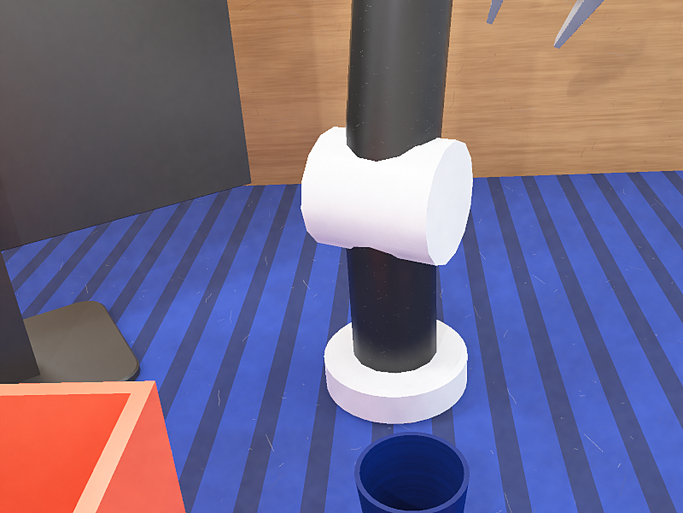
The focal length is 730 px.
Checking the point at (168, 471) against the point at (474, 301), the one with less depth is the point at (168, 471).
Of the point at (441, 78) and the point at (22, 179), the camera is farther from the point at (22, 179).
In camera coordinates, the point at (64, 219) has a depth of 65.3 centimetres.
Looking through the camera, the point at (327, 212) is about 53.6 centimetres away.
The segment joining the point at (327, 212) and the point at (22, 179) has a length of 27.7 centimetres.
